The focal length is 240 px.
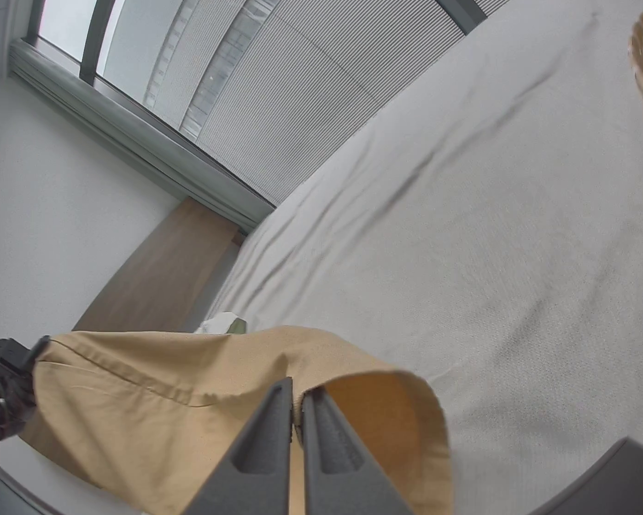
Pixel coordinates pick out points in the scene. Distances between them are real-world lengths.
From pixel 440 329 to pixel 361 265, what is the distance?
0.17 metres

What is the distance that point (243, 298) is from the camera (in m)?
0.73

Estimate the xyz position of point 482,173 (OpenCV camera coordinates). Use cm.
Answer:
(20.0, -10.2, 25.8)

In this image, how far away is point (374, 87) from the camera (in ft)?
3.11

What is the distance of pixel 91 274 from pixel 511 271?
1.34 metres

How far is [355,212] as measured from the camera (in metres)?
0.47

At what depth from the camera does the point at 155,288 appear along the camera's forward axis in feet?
3.10

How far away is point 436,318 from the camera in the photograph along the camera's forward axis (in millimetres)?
210

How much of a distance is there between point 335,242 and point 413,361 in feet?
0.98

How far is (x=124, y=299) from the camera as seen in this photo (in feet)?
2.71

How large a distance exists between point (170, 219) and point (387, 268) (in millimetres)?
1281

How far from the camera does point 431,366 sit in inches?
7.29

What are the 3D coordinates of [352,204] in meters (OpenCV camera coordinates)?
(0.067, -0.113, 0.507)

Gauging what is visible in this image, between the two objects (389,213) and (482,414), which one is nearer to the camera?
(482,414)

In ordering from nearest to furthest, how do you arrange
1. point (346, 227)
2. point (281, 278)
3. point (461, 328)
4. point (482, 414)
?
point (482, 414)
point (461, 328)
point (346, 227)
point (281, 278)

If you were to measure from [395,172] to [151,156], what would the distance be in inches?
52.60

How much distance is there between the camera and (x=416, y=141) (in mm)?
443

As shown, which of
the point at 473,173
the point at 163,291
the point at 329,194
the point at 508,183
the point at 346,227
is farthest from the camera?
the point at 163,291

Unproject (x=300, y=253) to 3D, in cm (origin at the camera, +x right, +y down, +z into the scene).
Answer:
(-5.1, -1.0, 57.6)

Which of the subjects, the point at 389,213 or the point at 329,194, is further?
the point at 329,194

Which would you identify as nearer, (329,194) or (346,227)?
(346,227)

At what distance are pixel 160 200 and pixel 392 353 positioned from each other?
59.35 inches

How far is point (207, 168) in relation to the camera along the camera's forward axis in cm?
118.3
